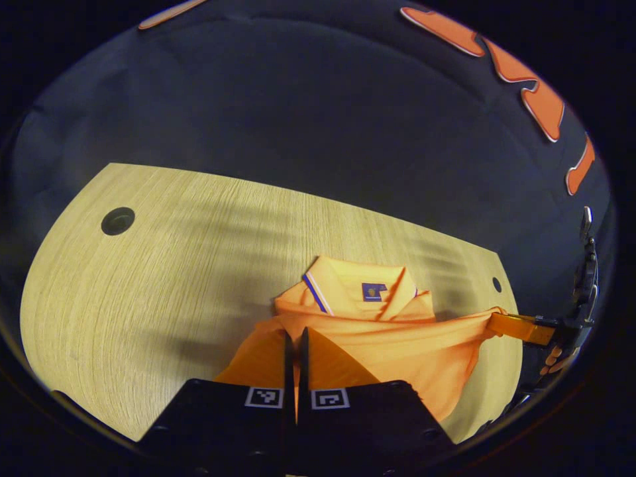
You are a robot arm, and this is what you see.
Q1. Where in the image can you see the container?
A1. I don't see the container anywhere in the frame.

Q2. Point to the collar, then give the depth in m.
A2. (360, 291), 0.272 m

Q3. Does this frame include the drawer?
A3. no

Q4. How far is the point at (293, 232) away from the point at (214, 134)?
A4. approximately 0.207 m

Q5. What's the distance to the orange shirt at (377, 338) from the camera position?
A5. approximately 0.197 m

